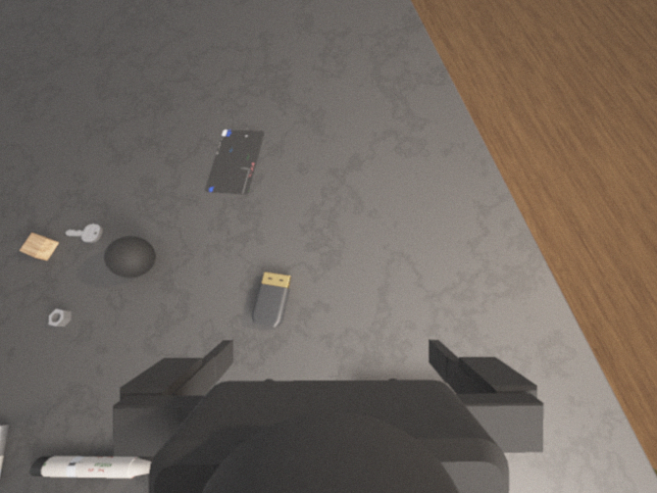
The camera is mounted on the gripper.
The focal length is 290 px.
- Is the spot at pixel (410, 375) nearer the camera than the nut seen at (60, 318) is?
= yes
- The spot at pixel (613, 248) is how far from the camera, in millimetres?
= 965
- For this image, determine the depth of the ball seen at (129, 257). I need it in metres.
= 0.280
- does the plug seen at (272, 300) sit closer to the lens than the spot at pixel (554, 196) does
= yes
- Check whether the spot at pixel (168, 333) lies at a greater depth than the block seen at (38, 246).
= no
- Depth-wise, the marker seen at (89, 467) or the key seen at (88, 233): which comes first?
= marker
